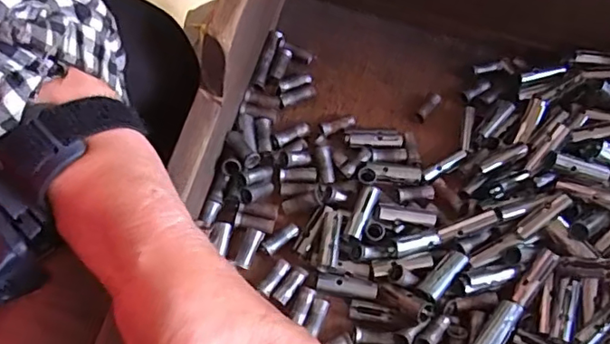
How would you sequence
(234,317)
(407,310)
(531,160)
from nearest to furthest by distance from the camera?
(234,317), (407,310), (531,160)

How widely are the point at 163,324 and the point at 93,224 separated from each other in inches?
2.39

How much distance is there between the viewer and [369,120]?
39.9 centimetres

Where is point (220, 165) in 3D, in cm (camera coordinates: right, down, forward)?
(-5.3, -0.4, 35.9)

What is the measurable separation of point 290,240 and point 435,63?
187mm

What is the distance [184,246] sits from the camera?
0.23 m

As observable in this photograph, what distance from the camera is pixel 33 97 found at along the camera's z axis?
0.27 metres

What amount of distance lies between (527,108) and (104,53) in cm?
27.6

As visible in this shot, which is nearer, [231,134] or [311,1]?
[231,134]

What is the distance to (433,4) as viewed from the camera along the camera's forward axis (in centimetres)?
41.6

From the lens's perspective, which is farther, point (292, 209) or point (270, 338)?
point (292, 209)

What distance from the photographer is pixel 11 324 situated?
330 millimetres

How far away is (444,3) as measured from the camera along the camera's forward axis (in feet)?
1.35

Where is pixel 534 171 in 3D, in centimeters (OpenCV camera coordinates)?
(14.9, 0.0, 35.7)

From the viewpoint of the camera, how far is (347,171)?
1.224ft

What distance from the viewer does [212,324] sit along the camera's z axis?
8.48 inches

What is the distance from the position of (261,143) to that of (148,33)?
0.344ft

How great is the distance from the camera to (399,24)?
1.439 feet

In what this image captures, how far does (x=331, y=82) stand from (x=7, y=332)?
0.26 m

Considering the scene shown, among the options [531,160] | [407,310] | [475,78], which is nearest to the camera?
[407,310]

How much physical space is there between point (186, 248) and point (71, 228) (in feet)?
0.20

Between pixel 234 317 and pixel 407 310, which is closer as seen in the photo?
pixel 234 317

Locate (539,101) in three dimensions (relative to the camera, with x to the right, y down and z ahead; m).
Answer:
(0.164, -0.049, 0.386)
